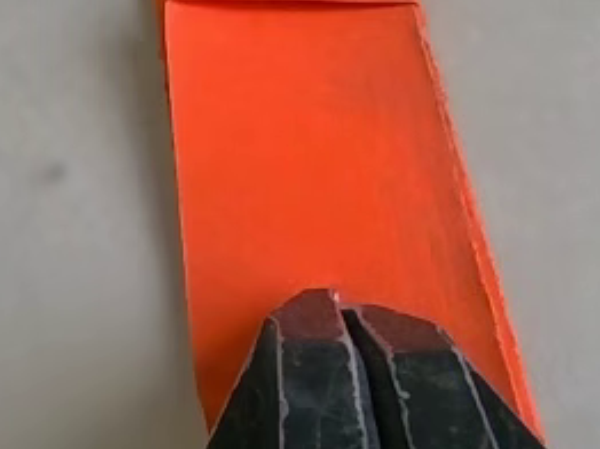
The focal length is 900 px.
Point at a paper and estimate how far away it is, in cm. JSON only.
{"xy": [321, 177], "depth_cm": 11.4}
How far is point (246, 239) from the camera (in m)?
0.11
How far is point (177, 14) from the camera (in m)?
0.12
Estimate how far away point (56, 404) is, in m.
0.11
